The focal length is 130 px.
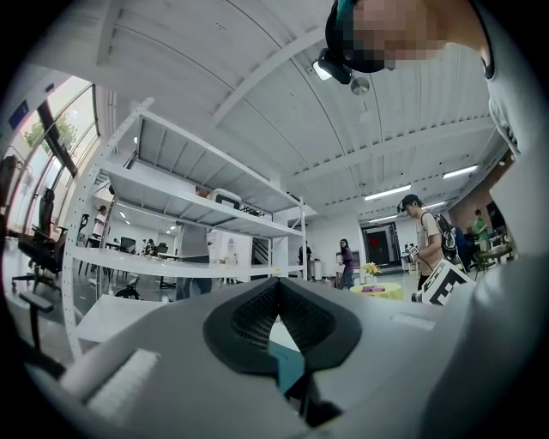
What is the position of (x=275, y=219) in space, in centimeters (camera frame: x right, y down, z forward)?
(0.9, 4.8, 204.4)

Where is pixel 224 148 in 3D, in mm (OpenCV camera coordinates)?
(-734, -973, 1671)

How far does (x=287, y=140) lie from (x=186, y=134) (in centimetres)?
153.7

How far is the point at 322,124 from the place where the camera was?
152.5 cm

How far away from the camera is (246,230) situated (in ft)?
4.617

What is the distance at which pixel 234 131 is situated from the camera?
64.99 inches

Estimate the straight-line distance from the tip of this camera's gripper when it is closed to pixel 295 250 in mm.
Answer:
5169

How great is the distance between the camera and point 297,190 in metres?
2.932

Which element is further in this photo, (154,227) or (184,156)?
(154,227)

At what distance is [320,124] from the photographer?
1531mm

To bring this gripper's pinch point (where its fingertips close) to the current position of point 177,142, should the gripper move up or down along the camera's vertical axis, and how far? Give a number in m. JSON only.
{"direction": "up", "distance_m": 0.582}

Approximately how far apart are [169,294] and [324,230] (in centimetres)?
492.2

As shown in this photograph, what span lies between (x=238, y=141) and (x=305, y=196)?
2.096 m

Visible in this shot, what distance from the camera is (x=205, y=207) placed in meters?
0.724

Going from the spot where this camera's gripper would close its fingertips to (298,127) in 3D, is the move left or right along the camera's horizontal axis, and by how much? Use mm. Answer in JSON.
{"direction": "right", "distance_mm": 314}

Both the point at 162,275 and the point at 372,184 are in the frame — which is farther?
the point at 372,184

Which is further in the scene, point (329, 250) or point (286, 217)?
point (329, 250)

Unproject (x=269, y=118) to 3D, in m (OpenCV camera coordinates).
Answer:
(-0.073, -1.301, 1.485)

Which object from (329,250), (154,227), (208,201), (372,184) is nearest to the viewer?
(208,201)

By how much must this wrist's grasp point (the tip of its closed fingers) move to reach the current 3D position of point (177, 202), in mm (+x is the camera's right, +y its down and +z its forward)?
(-657, -142, 632)

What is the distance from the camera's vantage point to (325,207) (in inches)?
159.37

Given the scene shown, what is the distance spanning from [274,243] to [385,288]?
150.9 cm

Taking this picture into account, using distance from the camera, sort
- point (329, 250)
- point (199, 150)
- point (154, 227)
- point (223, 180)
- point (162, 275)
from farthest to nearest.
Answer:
1. point (154, 227)
2. point (329, 250)
3. point (223, 180)
4. point (199, 150)
5. point (162, 275)

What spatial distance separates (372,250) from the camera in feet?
16.252

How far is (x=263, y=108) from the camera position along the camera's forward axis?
1341 millimetres

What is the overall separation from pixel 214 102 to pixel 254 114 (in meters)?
0.534

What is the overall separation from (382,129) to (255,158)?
2.054 metres
